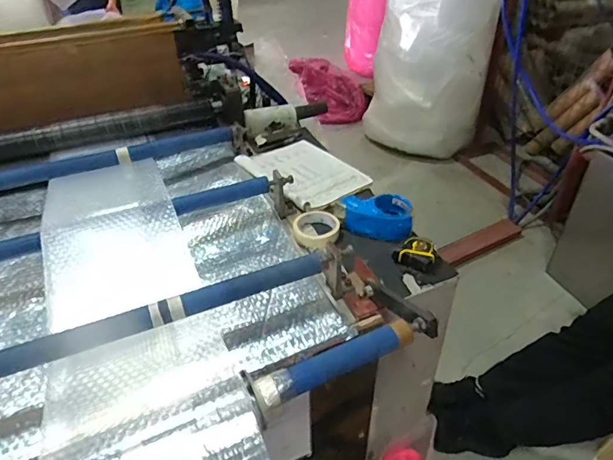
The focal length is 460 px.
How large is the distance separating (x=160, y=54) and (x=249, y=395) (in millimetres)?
1060

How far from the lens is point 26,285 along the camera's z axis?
0.865 m

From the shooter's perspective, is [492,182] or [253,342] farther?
[492,182]

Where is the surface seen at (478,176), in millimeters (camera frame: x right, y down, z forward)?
(968, -300, 2546)

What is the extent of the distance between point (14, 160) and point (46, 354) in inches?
25.37

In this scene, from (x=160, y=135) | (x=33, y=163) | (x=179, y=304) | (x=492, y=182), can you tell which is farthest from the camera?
(x=492, y=182)

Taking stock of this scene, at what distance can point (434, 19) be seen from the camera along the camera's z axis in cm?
228.3

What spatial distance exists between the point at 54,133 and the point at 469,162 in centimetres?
215.9

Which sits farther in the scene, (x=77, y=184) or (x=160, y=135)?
(x=160, y=135)

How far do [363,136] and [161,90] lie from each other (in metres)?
1.750

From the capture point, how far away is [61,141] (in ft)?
3.679

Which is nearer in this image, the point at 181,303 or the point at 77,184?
the point at 181,303

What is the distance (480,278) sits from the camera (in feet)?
6.196

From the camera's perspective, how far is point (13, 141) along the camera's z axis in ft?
3.595

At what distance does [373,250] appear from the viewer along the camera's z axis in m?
0.866

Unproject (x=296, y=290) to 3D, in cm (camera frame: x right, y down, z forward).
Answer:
(-1.7, 10.6, 80.8)

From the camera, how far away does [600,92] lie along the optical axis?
2.098 meters

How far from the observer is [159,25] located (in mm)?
1220

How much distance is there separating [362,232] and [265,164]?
369 mm

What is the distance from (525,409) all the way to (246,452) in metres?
1.050

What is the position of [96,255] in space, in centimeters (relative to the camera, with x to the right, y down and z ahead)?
(-35.6, 4.3, 78.3)

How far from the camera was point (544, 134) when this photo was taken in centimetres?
260.5

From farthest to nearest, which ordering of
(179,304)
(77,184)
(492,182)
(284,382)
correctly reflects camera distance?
(492,182)
(77,184)
(179,304)
(284,382)
